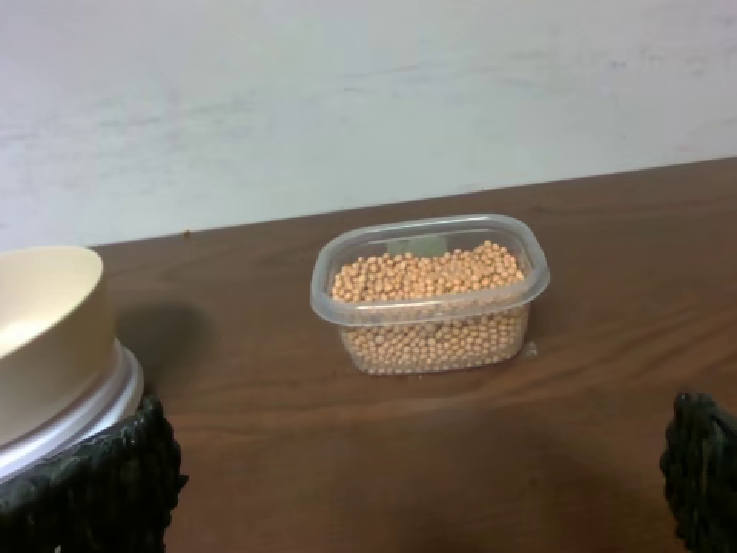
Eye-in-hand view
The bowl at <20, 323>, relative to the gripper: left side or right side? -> Left
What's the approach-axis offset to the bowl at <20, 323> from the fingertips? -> About 0.251 metres
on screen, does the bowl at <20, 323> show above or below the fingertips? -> Above
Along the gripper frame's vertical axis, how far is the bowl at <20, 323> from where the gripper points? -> 0.118 metres down
